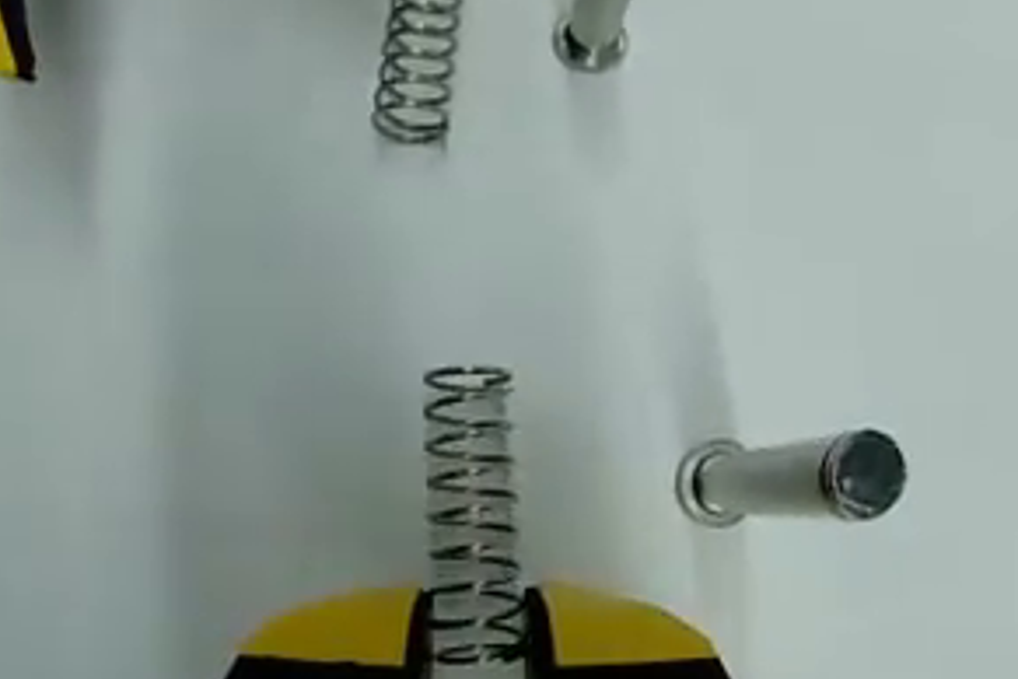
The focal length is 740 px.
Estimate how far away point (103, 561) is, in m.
0.129
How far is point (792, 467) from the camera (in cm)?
9.3
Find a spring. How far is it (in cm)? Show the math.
Pixel: (477, 470)
Edge pixels: (428, 516), (515, 516)
Span in pixels = 515 − 428 = 87 px
Physical span ≈ 1.6 cm
Distance = focal length × physical span / span in pixels = 740 × 1.6 / 87 = 13.6 cm
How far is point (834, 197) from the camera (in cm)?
15.0
